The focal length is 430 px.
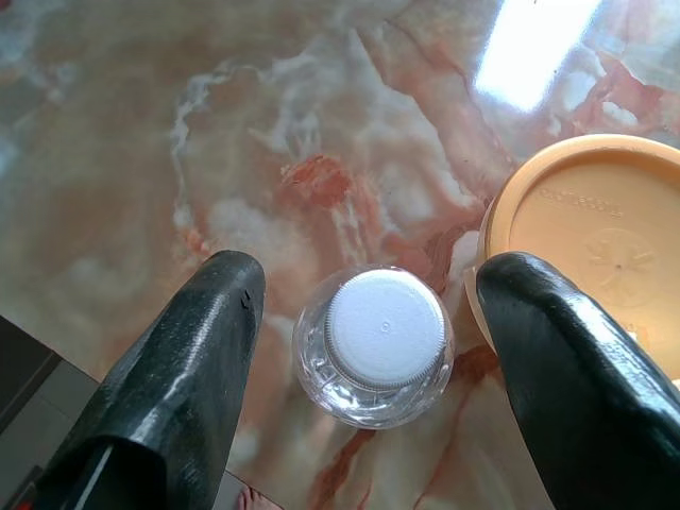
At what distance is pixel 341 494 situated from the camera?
20.5 cm

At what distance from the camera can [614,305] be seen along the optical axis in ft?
0.57

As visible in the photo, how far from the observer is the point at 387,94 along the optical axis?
0.887ft

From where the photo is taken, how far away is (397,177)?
25.2 cm

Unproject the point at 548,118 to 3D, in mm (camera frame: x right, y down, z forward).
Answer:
(126, -84, 266)

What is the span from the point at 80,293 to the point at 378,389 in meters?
0.20

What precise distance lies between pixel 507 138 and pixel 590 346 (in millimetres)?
224

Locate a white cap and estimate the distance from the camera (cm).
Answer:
(373, 345), 9.4 cm

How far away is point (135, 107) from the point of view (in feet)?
0.89

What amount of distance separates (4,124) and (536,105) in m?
0.33

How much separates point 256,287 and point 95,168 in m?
0.21

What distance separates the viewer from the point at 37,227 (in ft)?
0.80

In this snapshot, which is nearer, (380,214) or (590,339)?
(590,339)

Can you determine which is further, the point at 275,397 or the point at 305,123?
the point at 305,123

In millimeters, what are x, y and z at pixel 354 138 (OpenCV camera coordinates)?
(6, -69, 260)

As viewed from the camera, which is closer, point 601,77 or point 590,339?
point 590,339

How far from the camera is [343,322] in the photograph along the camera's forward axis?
0.317 feet

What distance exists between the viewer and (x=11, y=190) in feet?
0.83
